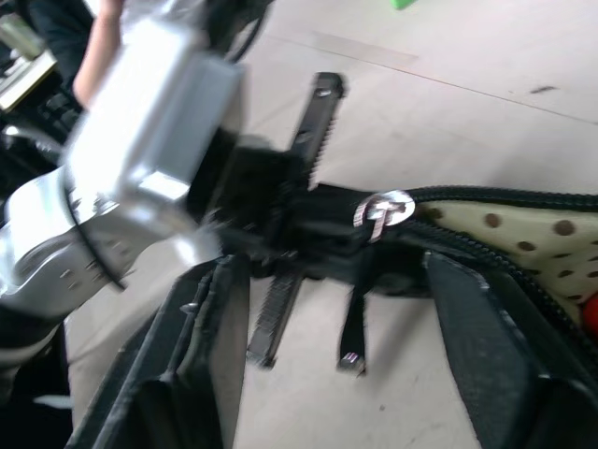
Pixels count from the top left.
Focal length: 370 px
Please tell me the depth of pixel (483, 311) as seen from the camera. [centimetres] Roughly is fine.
Approximately 7 cm.
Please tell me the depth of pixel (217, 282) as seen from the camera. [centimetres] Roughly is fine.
Approximately 8 cm.
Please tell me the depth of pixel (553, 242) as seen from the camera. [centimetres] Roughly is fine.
Approximately 10 cm.
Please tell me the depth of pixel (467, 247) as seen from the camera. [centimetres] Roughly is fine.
Approximately 10 cm.
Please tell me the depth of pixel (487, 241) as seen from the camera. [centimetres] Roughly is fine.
Approximately 10 cm.
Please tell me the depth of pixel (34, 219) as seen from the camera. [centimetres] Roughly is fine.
Approximately 18 cm.
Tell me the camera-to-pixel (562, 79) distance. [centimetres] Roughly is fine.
Approximately 22 cm.
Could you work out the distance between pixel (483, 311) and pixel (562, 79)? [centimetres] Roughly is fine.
Approximately 23 cm.
